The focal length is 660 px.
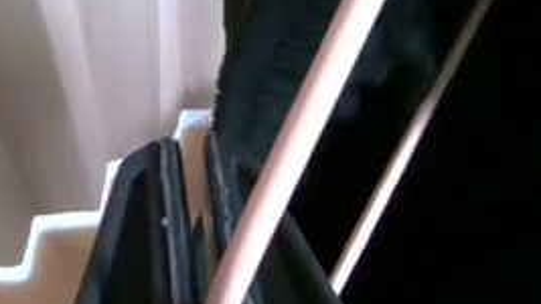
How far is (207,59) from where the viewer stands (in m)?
1.264

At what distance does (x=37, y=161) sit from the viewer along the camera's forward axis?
3.538 feet

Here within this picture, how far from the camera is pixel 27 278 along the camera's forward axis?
1.204m

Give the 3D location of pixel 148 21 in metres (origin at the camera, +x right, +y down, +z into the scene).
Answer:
(-0.192, -0.206, 1.037)

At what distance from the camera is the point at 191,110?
4.352 feet

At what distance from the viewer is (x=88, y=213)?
1.296 meters

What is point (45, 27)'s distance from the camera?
2.902 feet

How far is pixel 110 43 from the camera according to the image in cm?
100.8

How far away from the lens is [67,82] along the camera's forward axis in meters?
0.991

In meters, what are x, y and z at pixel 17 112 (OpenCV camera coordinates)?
(-0.384, -0.062, 0.961)

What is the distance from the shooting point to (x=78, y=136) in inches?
43.43
